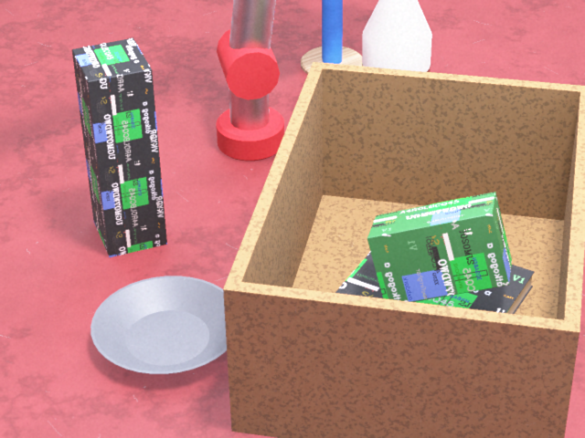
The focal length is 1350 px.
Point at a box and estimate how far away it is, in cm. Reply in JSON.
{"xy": [121, 145], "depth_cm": 139.5}
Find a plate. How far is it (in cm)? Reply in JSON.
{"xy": [162, 325], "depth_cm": 137.2}
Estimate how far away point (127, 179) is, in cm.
142.1
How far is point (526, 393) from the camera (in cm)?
115.2
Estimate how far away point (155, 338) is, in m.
1.355
